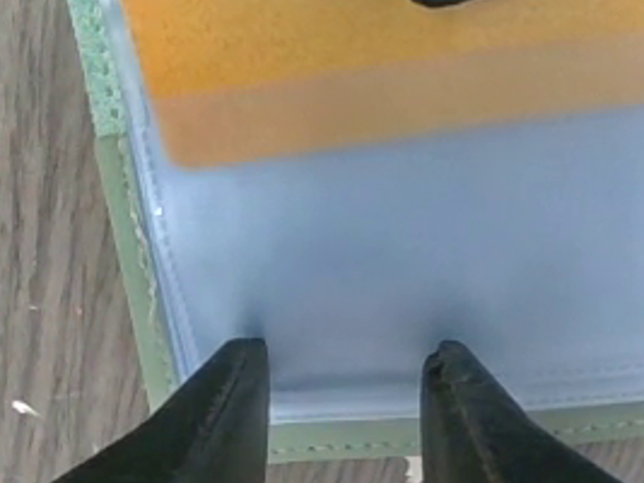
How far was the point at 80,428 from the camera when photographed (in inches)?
6.44

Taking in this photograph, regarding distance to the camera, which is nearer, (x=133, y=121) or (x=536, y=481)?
(x=536, y=481)

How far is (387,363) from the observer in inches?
5.98

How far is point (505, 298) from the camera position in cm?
14.6

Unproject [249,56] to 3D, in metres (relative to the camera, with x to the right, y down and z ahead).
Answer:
(-0.008, -0.022, 0.122)

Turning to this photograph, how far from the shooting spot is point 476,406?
4.39 inches

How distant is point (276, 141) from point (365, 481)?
6.6 cm

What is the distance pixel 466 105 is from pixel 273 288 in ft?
0.124

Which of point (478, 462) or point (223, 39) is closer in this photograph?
point (478, 462)

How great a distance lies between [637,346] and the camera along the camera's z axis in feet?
0.489

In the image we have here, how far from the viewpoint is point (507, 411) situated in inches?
4.37

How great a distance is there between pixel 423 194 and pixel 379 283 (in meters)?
0.015

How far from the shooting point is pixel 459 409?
4.36 inches

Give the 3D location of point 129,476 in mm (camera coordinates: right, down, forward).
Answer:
(-17, 21, 93)

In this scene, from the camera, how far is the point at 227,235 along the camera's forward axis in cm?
14.2

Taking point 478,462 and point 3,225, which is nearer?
point 478,462

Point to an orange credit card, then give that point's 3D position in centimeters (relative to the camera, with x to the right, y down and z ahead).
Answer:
(268, 51), at (-0.6, -2.2, 12.2)

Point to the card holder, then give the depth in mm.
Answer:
[625,419], 163 mm
